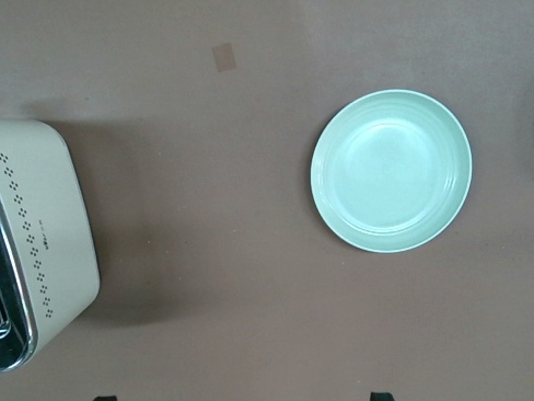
**Which side of the toaster would you tap to send it away from the middle of the picture, right or left?**
Right.

**Should a person facing the camera turn left to look at the toaster?**
No.

